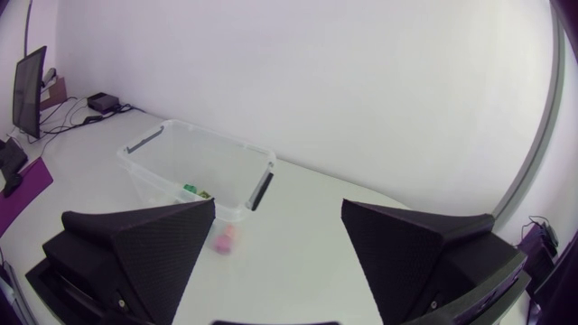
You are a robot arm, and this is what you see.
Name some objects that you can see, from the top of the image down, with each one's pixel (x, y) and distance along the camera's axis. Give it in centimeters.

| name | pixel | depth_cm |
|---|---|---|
| clear plastic storage box | [175, 162] | 48.5 |
| pink object | [222, 244] | 36.3 |

